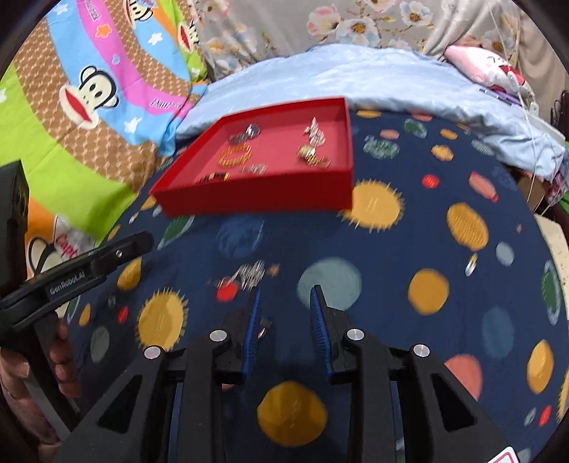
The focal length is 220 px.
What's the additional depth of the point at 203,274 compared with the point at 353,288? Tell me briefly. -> The point at 203,274 is 1.6 in farther back.
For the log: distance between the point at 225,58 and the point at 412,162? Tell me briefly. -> The distance is about 47.6 in.
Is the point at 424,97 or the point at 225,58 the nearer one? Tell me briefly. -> The point at 424,97 is closer to the camera.
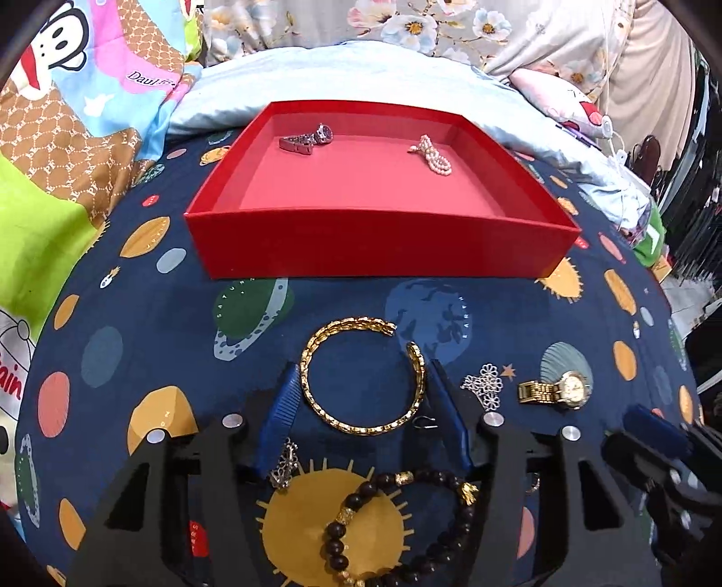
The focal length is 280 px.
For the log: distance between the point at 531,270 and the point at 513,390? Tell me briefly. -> The distance is about 3.5 in.
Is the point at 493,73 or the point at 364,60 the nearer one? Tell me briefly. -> The point at 364,60 is closer to the camera.
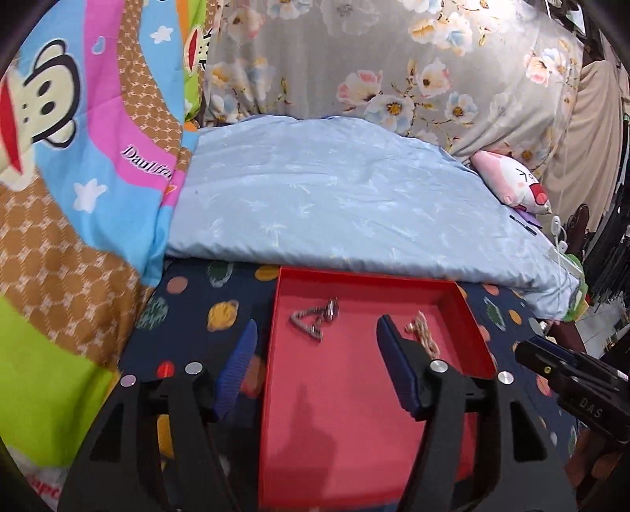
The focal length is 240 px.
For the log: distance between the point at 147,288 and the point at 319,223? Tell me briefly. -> The distance is about 10.6 in.
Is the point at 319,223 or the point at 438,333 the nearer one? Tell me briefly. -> The point at 438,333 is closer to the camera.
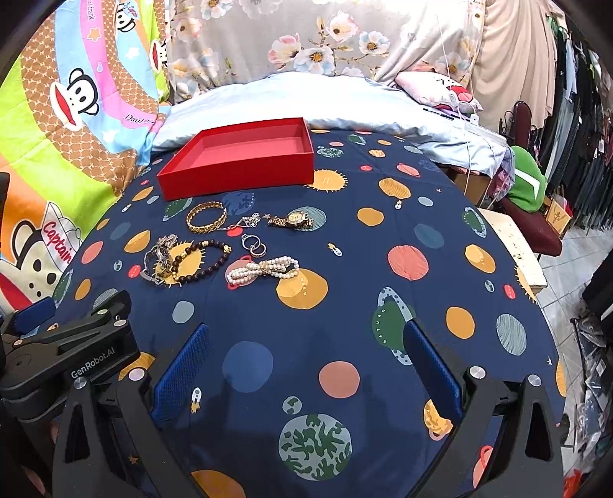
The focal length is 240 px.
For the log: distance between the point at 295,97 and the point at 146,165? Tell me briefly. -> The distance is about 22.4 in.
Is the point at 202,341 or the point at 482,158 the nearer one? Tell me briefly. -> The point at 202,341 is closer to the camera.
